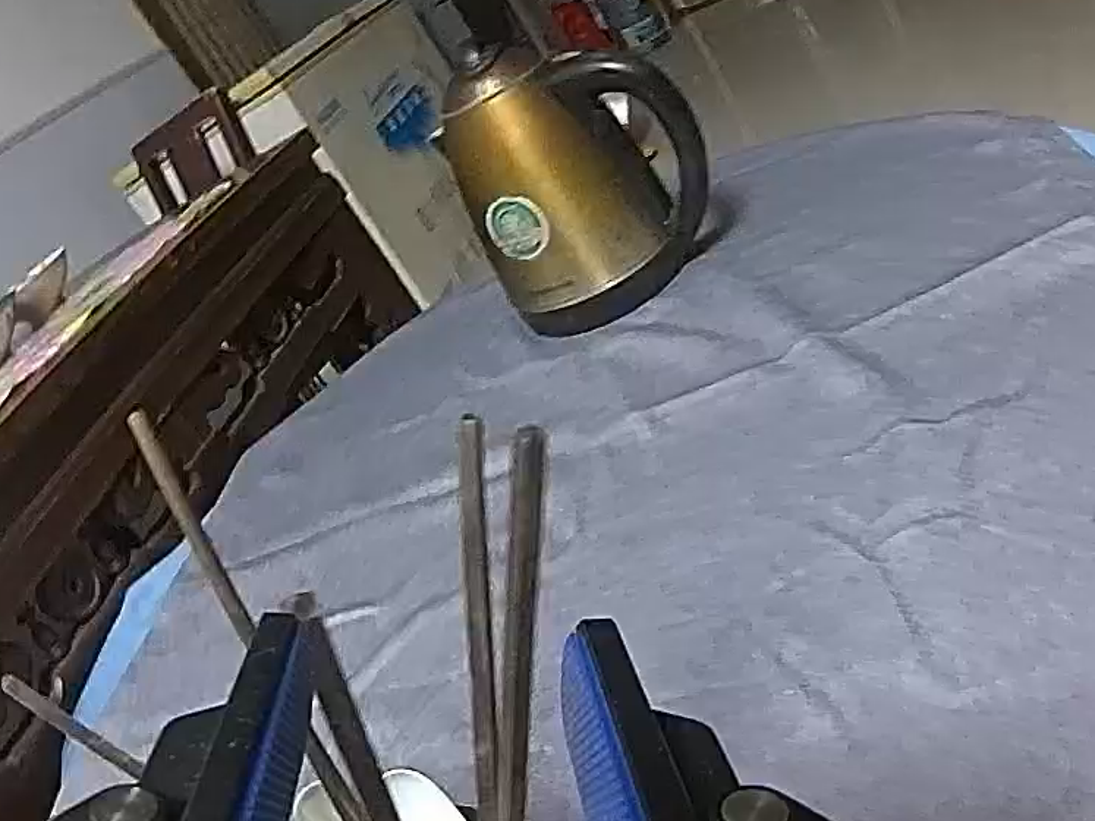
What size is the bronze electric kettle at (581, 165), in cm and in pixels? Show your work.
Real size ≈ 21.4 cm
Edge pixels: (531, 51), (641, 302)
Size in the image = √((641 - 531)² + (302 - 51)²) = 274 px
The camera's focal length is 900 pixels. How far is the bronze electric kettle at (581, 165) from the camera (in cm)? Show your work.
Distance from the camera = focal length × real size / size in the image = 900 × 21.4 / 274 = 70.3 cm
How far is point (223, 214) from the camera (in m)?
1.019
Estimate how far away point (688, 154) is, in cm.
63.6
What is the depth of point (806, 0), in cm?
333.6
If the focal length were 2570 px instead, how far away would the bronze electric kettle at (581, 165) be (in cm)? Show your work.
Distance from the camera = focal length × real size / size in the image = 2570 × 21.4 / 274 = 200.7 cm
